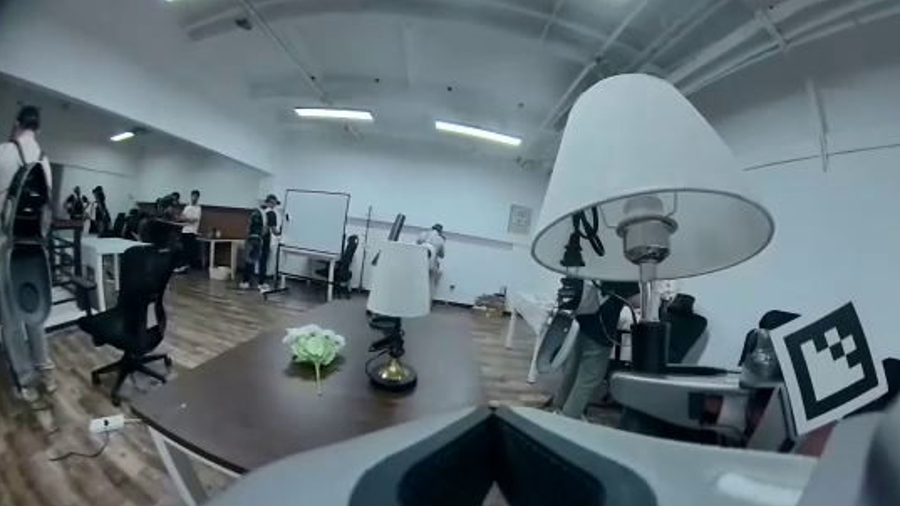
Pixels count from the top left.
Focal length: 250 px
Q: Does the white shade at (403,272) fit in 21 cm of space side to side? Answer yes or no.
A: Yes.
